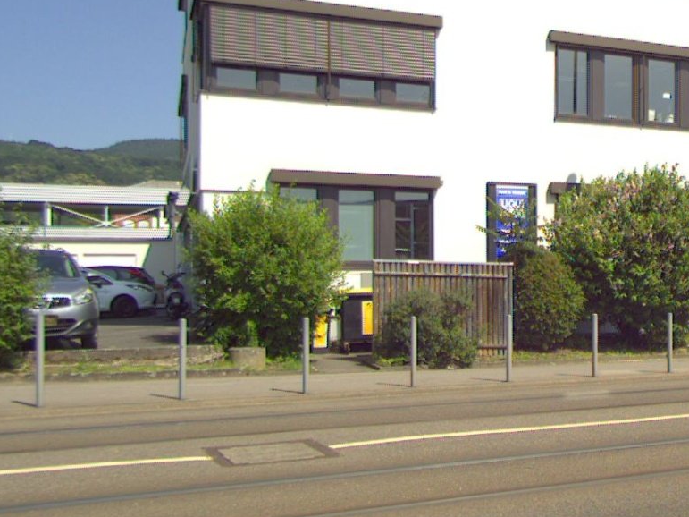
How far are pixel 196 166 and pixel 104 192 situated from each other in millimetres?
57904

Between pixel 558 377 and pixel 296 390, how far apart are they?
371 centimetres

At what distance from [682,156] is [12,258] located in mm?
15176

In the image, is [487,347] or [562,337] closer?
[487,347]

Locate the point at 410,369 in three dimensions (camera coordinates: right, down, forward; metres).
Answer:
(0.95, 1.53, 12.63)

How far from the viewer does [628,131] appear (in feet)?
68.0

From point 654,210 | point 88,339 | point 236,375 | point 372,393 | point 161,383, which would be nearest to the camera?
point 372,393

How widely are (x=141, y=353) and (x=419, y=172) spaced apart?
765 cm

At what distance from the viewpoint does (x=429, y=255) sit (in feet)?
52.4

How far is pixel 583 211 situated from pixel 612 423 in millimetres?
9573

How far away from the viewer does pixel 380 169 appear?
19298mm

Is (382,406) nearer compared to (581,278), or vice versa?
(382,406)

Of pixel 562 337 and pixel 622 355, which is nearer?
pixel 622 355

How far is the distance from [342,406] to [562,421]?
249 centimetres

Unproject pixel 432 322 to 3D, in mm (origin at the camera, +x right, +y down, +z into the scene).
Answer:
(1505, 1032, 14834)

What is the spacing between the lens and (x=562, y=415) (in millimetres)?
8472

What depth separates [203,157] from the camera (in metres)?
18.7

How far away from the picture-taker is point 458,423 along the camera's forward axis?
7.94 meters

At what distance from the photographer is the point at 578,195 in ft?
58.4

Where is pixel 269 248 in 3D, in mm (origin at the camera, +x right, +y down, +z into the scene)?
(-1173, -158, 15241)

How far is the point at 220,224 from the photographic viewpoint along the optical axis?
1508 cm

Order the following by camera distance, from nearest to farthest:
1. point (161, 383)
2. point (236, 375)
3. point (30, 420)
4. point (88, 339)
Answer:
point (30, 420) → point (161, 383) → point (236, 375) → point (88, 339)

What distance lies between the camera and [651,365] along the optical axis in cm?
1296
